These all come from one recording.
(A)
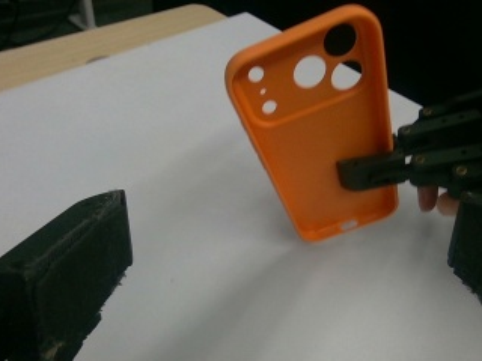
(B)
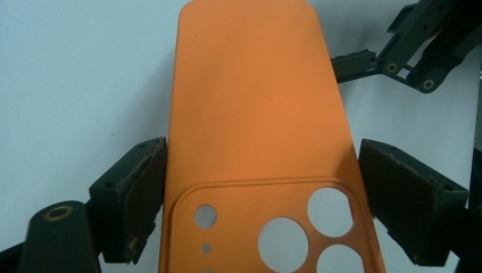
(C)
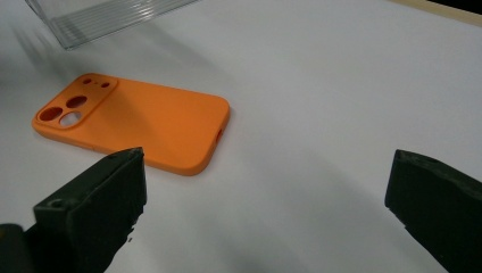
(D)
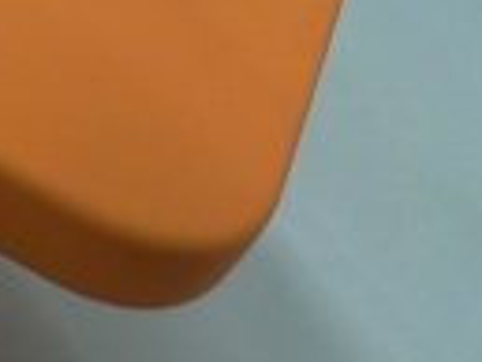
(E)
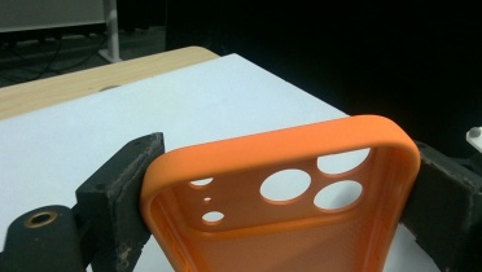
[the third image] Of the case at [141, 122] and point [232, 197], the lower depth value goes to point [232, 197].
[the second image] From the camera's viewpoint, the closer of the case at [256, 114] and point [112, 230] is point [112, 230].
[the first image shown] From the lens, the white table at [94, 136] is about 29 cm away.
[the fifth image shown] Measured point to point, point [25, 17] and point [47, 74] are 29 cm apart.
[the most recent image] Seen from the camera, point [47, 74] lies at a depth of 149 cm.
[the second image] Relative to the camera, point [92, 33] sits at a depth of 21 cm.
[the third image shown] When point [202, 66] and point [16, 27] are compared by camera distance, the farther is point [16, 27].
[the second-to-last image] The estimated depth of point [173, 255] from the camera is 7 cm.
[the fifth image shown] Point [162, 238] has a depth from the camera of 8 cm.
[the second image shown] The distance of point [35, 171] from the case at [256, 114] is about 16 cm.
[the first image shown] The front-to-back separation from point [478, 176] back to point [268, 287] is 6 cm.
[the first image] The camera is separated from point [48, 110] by 30 cm.
